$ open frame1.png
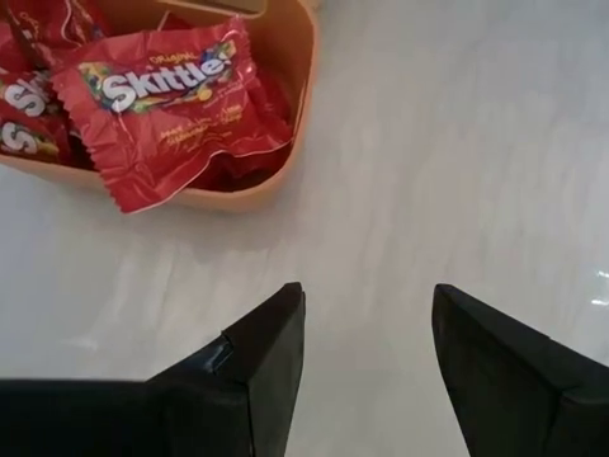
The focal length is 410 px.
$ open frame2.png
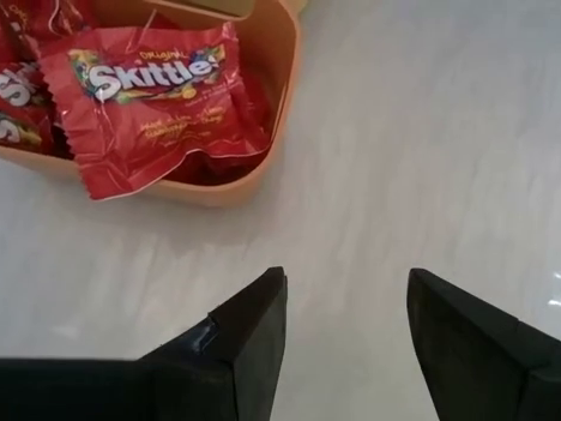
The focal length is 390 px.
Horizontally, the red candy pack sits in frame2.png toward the left.
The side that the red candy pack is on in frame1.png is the left.
